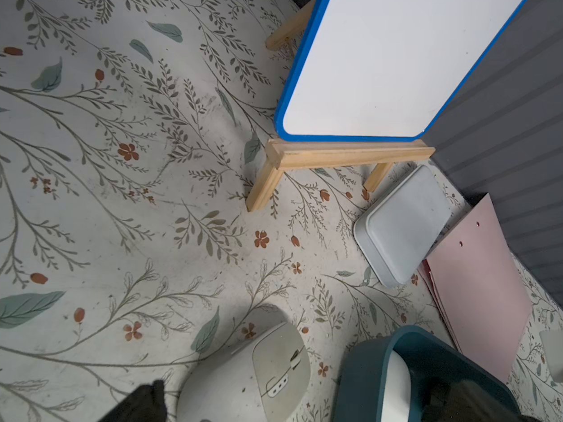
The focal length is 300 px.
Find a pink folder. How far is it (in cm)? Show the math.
Position in the image: (477, 286)
Edges: (453, 227), (509, 371)
Apparent size = √((509 - 453)² + (371 - 227)²) = 155 px
Physical size ≈ 23.7 cm
Distance = focal length · physical size / apparent size = 300 · 23.7 / 155 = 45.9 cm
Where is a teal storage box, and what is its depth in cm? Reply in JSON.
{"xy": [435, 363], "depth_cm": 33.2}
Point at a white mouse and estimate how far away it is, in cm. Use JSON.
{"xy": [244, 389], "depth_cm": 20.1}
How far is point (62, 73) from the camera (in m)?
0.23
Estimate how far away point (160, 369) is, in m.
0.21
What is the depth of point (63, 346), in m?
0.18
